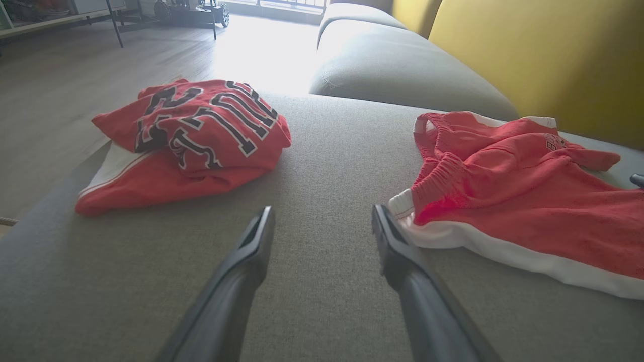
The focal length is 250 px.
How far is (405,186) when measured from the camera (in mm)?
245

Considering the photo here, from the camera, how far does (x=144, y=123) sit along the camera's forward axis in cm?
21.8

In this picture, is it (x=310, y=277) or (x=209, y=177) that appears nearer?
(x=310, y=277)

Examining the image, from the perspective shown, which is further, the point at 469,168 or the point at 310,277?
the point at 469,168

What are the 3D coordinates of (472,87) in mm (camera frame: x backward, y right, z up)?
(-642, 409, 230)

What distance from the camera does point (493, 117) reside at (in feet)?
2.022

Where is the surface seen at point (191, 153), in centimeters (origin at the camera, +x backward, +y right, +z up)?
(-18.8, -9.7, 1.6)

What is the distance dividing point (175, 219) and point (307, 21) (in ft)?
10.017

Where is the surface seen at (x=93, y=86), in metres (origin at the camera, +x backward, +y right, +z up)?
(-1.106, -1.054, 0.409)

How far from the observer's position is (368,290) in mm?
168

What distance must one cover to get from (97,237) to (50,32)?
99.09 inches

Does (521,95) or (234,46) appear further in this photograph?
(234,46)

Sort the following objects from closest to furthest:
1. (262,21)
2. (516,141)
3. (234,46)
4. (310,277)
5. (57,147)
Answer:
(310,277)
(516,141)
(57,147)
(234,46)
(262,21)

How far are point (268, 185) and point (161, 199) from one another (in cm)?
8.6

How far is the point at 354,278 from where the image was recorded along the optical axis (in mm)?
173

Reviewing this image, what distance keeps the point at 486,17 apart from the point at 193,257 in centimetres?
112.3

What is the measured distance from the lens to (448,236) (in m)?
0.186

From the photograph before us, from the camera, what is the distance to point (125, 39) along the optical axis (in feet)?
5.438

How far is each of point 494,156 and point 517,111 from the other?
575 mm

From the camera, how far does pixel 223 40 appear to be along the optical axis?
1.860m

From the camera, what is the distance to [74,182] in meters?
0.217

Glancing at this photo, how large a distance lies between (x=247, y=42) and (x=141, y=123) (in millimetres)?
1941

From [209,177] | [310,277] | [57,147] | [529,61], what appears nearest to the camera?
[310,277]
